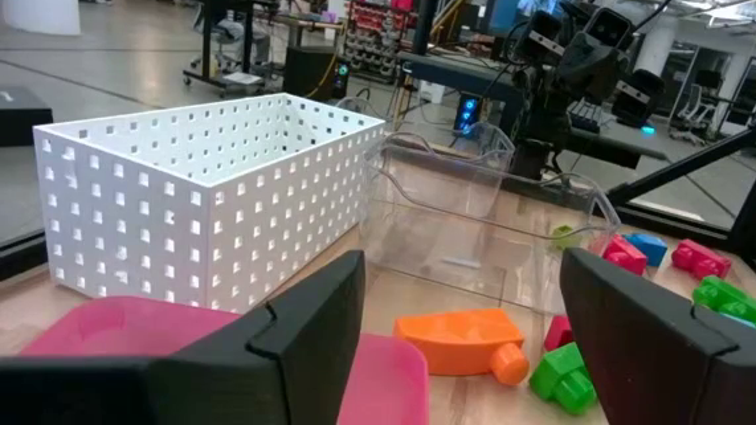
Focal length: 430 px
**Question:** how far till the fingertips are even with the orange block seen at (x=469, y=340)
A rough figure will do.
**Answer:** approx. 16 cm

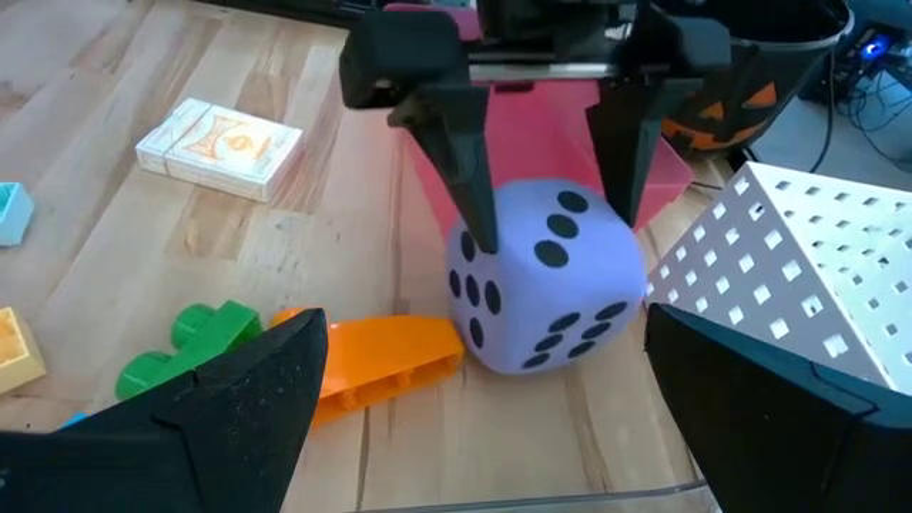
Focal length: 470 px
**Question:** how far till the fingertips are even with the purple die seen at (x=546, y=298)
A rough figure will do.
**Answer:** approx. 10 cm

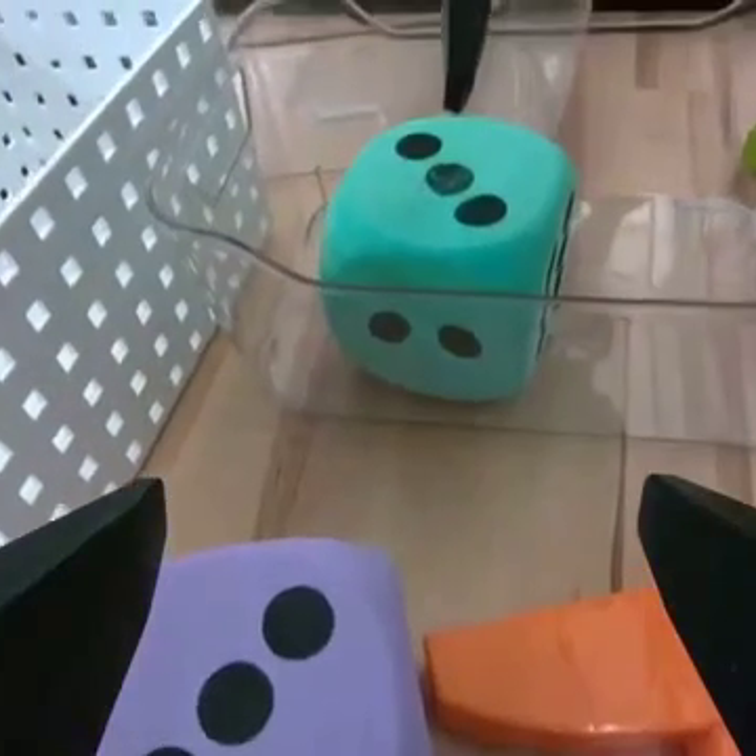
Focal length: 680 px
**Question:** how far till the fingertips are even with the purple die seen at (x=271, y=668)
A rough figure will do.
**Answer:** approx. 2 cm

